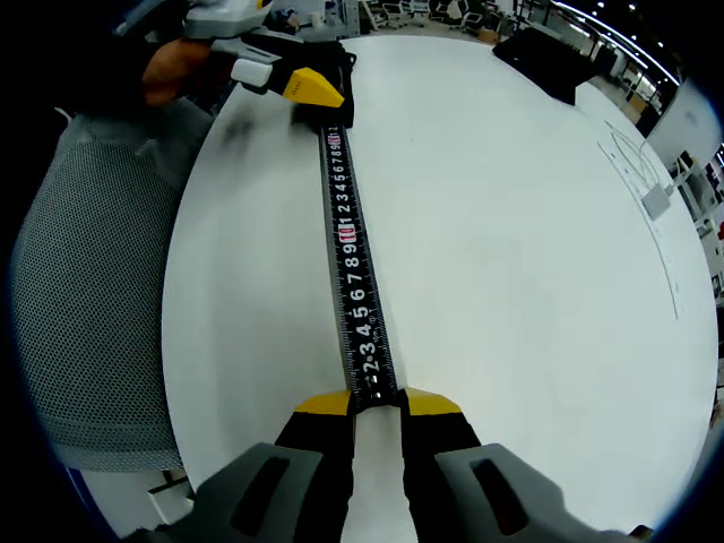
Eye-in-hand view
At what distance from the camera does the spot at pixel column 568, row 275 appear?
About 14.2 centimeters.
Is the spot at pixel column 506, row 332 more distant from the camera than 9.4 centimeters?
Yep
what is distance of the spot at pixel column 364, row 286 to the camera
The camera is 13.6 centimeters from the spot at pixel column 364, row 286.
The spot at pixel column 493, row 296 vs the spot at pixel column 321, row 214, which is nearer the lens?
The spot at pixel column 493, row 296 is nearer.
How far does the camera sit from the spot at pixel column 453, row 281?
The spot at pixel column 453, row 281 sits about 14.5 centimeters away.
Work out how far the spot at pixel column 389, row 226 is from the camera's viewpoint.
Close to 16.0 centimeters.
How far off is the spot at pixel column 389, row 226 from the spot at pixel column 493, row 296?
8.3 centimeters
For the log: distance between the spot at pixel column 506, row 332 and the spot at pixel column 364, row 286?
My estimate is 9.4 centimeters.
